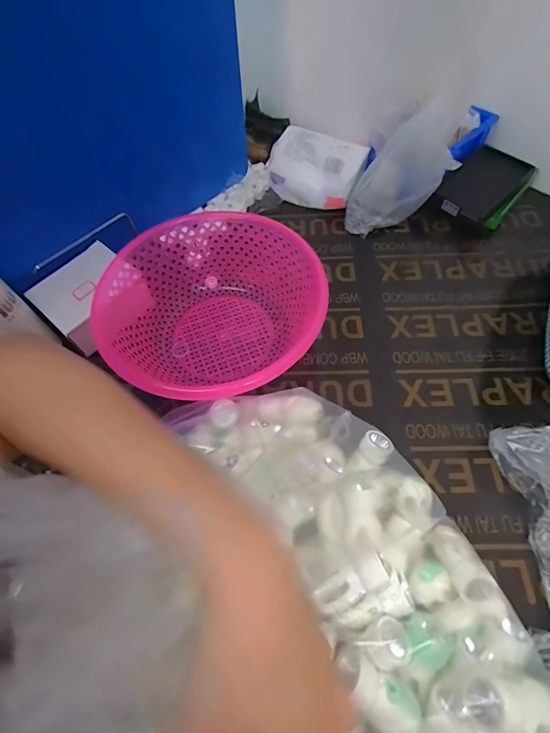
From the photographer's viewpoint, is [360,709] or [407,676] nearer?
[360,709]

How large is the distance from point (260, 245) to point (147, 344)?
0.643 feet

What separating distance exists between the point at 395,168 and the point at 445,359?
0.28 m

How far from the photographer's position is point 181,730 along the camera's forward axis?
0.558ft

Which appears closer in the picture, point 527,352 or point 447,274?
point 527,352

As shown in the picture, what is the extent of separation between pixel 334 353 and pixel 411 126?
31.1 centimetres

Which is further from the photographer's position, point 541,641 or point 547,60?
point 547,60

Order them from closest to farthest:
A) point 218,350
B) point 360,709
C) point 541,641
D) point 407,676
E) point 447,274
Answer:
point 360,709 → point 407,676 → point 541,641 → point 218,350 → point 447,274

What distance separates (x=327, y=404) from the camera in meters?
0.38

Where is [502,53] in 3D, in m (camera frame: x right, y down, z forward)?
(0.330, -0.453, 0.524)

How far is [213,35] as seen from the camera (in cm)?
42.7

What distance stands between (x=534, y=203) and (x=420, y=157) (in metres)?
0.26

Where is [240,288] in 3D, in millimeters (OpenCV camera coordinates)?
(-49, -114, 526)

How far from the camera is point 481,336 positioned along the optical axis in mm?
476

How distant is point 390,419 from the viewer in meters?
0.43

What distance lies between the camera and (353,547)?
299 mm

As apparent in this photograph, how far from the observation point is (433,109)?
1.524 ft

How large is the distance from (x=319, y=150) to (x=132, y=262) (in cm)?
34.3

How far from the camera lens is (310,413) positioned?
378mm

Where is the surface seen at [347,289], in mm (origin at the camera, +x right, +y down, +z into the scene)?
(103, -110, 518)

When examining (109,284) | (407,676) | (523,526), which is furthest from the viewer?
(109,284)

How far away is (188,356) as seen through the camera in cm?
47.7

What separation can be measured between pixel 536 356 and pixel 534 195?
342 mm
